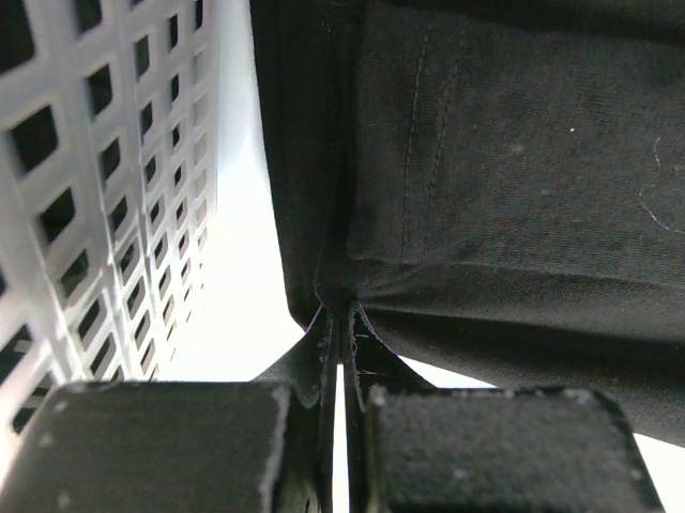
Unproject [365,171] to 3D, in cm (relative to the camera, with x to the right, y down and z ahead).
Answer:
(0.7, -3.1, 14.6)

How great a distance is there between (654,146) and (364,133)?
0.284 ft

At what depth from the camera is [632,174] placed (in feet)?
0.412

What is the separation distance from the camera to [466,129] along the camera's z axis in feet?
0.426

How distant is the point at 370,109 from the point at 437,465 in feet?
0.404

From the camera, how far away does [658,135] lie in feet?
0.390

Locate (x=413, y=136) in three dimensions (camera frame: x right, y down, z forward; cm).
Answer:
(2.2, -4.0, 13.4)

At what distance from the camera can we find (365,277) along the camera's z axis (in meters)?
0.160

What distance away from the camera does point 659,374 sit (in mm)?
155

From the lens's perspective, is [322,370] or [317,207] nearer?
[322,370]

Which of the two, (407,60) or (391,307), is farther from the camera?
(391,307)

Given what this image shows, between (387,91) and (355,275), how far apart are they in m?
0.066

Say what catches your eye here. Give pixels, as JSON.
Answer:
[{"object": "white slatted basket", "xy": [96, 160]}]

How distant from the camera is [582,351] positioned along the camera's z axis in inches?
6.34

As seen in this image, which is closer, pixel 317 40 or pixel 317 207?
pixel 317 40

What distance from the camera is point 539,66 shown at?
0.119 metres

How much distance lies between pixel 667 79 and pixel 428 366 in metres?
0.121

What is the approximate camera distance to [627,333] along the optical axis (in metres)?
0.153
